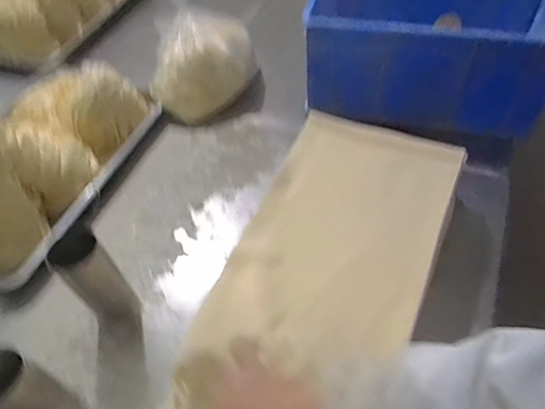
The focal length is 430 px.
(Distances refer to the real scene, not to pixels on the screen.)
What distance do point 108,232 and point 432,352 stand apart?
2.128 ft

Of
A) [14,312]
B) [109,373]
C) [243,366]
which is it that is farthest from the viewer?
[14,312]

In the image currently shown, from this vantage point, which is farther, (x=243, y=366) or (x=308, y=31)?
(x=308, y=31)

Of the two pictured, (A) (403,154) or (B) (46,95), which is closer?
(A) (403,154)

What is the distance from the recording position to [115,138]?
3.183 ft

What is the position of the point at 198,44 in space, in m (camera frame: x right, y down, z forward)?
(-0.166, -0.355, 0.994)

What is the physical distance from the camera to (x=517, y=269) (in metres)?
1.959

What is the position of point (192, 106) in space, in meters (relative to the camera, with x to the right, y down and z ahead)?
(-0.188, -0.225, 1.024)

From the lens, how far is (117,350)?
69.9cm

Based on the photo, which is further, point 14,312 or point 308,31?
point 308,31

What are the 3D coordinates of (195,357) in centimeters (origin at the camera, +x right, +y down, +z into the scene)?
(-10.7, 21.2, 57.3)

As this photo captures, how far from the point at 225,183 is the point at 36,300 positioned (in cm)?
42.8

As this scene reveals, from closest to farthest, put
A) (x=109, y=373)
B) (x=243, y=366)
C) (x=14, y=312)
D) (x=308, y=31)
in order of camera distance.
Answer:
(x=243, y=366)
(x=109, y=373)
(x=14, y=312)
(x=308, y=31)

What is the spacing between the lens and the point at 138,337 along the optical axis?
71.4 centimetres

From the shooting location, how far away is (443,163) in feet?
2.484

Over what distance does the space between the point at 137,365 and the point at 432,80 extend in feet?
2.769

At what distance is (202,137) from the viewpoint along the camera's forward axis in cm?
102.6

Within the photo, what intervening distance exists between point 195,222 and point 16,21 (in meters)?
0.786

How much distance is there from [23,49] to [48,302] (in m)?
0.797

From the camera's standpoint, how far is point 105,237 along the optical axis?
821mm

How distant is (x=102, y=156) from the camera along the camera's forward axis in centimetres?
97.1

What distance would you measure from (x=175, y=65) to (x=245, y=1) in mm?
810

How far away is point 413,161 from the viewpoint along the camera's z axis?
2.521 feet
